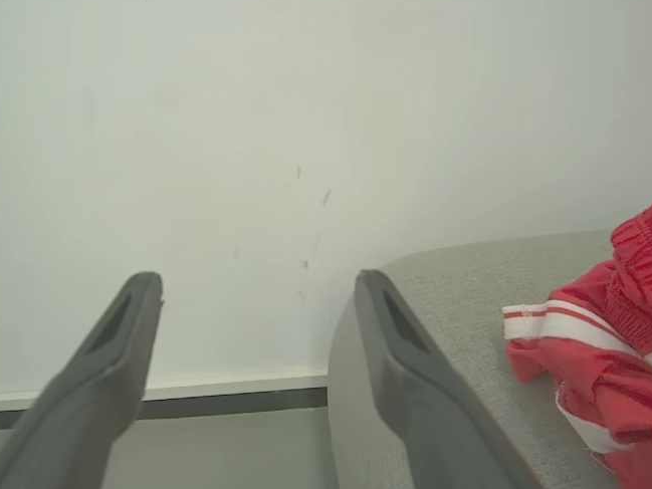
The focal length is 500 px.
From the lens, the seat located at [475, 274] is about 17.2 inches away.
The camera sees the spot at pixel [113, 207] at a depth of 23.2 inches.
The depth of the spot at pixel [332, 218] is 24.5 inches.
